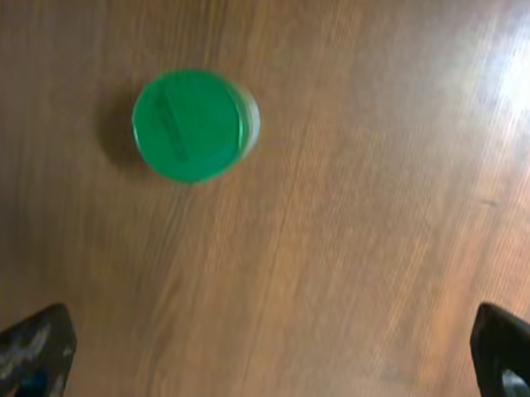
So is the green-lidded jar at [194, 110] left of the fingers, or right of them? Format: JSON
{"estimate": "left"}
Determine the axial distance between the fingertips and the green-lidded jar at [194, 110]. In cm, please. Format: JSON
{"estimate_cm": 14.4}
